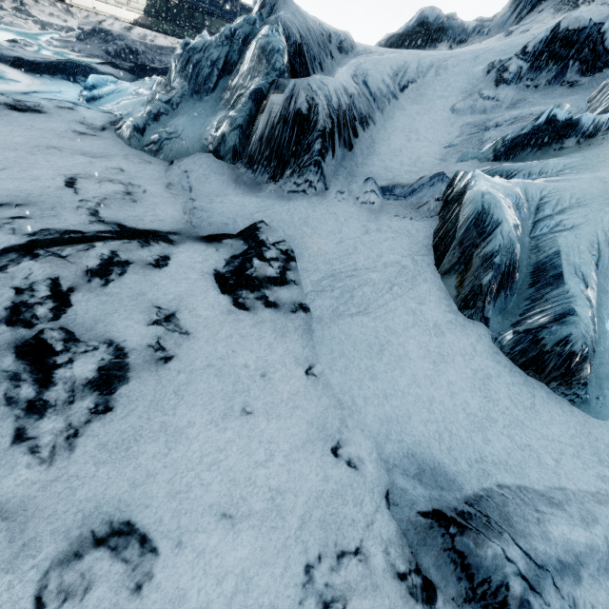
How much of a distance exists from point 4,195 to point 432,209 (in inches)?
367

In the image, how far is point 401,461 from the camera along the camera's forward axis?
3.98 metres

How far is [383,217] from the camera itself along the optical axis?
746 cm

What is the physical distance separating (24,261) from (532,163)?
1019 cm

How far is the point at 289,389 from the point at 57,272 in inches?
153

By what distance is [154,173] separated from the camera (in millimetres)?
9062

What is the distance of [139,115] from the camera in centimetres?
1153

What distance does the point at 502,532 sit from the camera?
10.8ft

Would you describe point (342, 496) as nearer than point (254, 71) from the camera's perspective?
Yes

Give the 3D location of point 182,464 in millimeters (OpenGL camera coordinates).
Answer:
(-1377, -1806, -3430)

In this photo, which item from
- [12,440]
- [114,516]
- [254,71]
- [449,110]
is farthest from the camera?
[449,110]

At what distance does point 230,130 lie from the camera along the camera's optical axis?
9.16 metres

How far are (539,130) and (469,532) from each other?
343 inches

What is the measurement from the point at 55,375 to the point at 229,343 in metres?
2.15

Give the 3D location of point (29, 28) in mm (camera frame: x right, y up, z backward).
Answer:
(-18679, 18809, -20719)

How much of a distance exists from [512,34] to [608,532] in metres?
20.2

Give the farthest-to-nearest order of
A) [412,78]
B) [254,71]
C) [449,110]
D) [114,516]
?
[412,78] → [449,110] → [254,71] → [114,516]

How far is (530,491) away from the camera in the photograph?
3.72 m

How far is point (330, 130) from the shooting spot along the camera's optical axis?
7852 millimetres

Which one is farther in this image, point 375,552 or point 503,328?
point 503,328

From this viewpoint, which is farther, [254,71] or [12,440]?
[254,71]

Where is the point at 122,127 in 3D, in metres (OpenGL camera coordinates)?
(-6.22, 6.06, -10.39)

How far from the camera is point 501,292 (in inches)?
206
